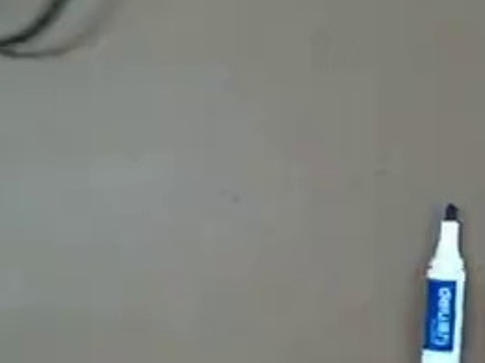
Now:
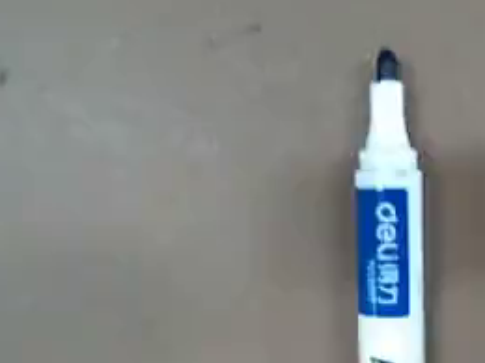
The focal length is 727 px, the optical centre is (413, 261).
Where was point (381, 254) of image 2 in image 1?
[440, 316]
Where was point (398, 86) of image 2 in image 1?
[456, 224]
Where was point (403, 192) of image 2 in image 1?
[454, 282]
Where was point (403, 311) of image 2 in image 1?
[450, 350]
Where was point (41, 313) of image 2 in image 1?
[236, 333]
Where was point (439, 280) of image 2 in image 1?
[464, 332]
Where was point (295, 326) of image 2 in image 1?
[380, 353]
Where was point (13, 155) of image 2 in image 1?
[232, 243]
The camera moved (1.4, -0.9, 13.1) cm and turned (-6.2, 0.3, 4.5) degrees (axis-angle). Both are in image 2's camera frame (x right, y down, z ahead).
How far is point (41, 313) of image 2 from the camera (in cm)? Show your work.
Same point in image 1: (236, 333)
Lens distortion: small
Corrected for the turn = (236, 333) rotated by (6.2, -0.3, -4.5) degrees = (236, 268)
Disparity in x = 236 - 41 = 195 px
Pixels from centre = 236 - 413 = -177 px
Depth = (focal length × move right - pixels from centre × move ahead) / disparity = (727 × 1.4 - (-177) × 13.1) / 195 = (1017.8 - (-2318.7)) / 195 = 3336.5 / 195 = 17.1 cm
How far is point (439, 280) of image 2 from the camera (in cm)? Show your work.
Same point in image 1: (464, 332)
Lens distortion: small
Corrected for the turn = (464, 332) rotated by (6.2, -0.3, -4.5) degrees = (462, 249)
Disparity in y = 249 - 280 = -31 px
Pixels from centre = 249 - 261 = -12 px
Depth = (focal length × move down - pixels from centre × move ahead) / disparity = (727 × (-0.9) - (-12) × 13.1) / (-31) = (-654.3 - (-157.2)) / (-31) = -497.1 / (-31) = 16.0 cm
